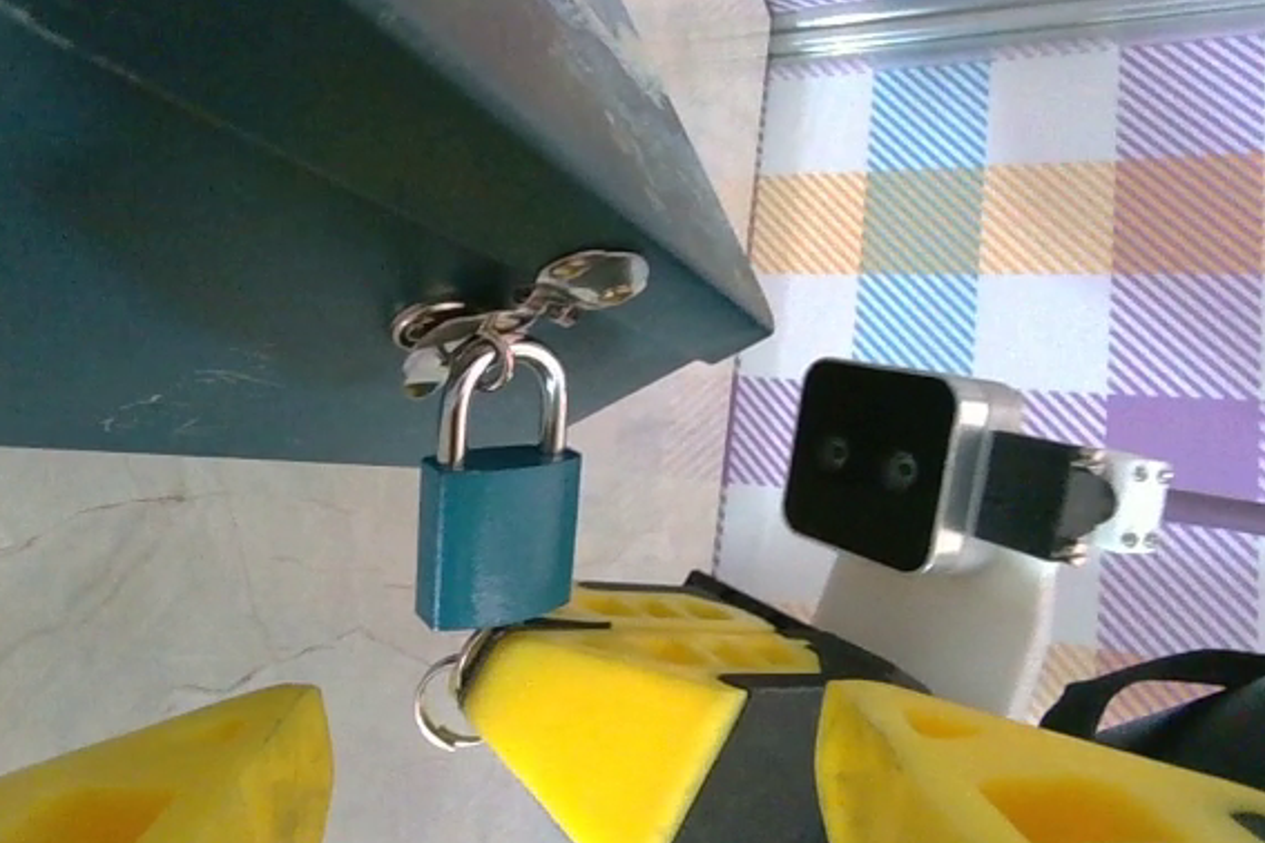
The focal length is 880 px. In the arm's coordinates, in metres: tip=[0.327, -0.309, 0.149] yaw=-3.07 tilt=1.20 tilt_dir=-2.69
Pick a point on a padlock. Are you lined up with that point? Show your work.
Padlock: pixel (496, 505)
Spot straight below the gripper: left of the image
Gap right in the image ≈ 0.024 m
Gap up in the image ≈ 0.017 m
Image right, in the arm's axes = (cos(yaw), sin(yaw)) = (cos(-3.07), sin(-3.07)) = (-0.997, -0.072)
Image up, in the arm's axes = (-sin(yaw), cos(yaw)) = (0.072, -0.997)
Move = gap right × image right + gap up × image up = 0.024 × (-0.997, -0.072) + 0.017 × (0.072, -0.997) = (-0.023, -0.019) m
Goal = tip + move = (0.327, -0.309) + (-0.023, -0.019) = (0.304, -0.328) m
Length of the move = √((-0.023)² + (-0.019)²) = 0.030 m
Lined up (within 0.02 m)? 0.030 ≥ 0.02, so no
